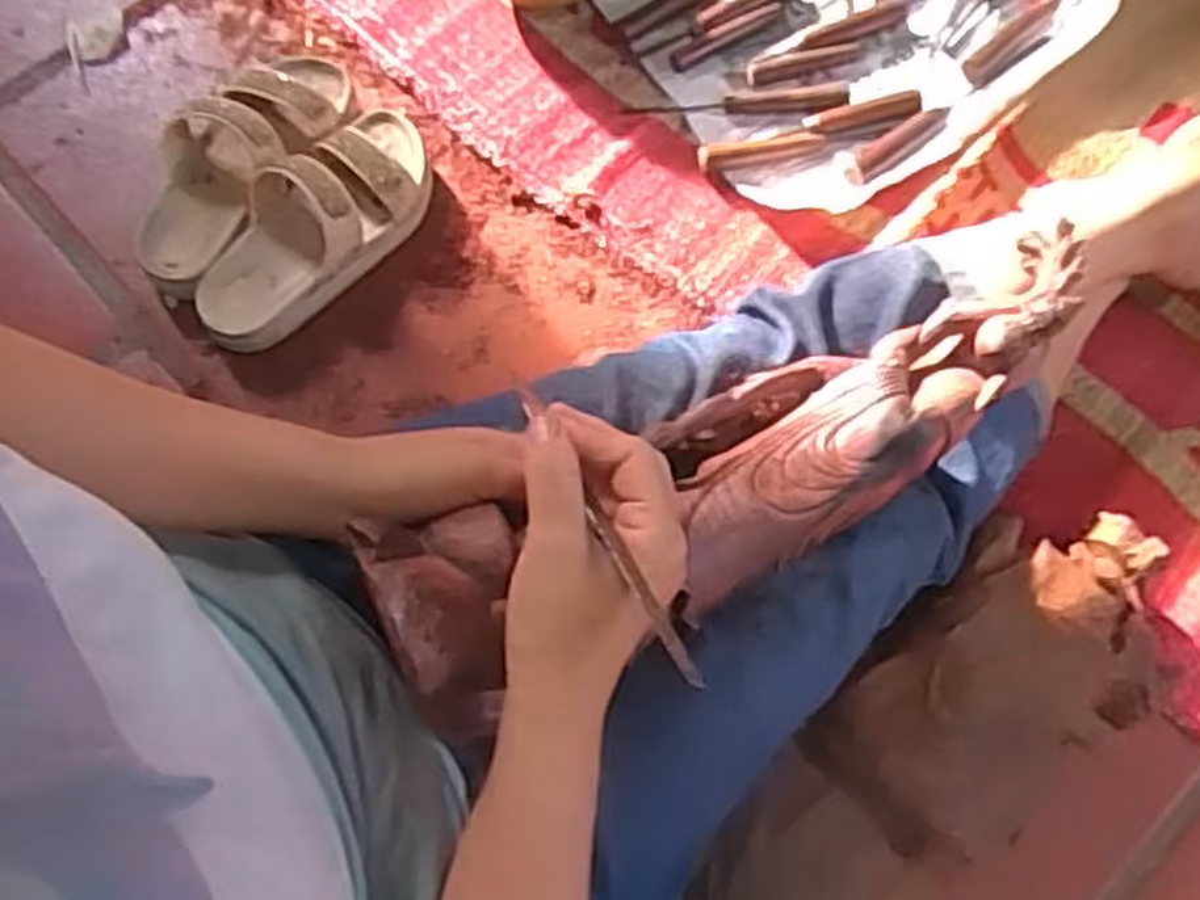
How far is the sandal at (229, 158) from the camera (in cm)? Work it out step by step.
Opposite edges: (331, 60), (147, 275)
Real size ≈ 22.4 cm
Size in pixels = √((331 − 147)² + (275 − 60)²) = 283 px
Focal length ≈ 1040 px
Depth = focal length × real size ÷ size in pixels = 1040 × 22.4 ÷ 283 = 82.3 cm
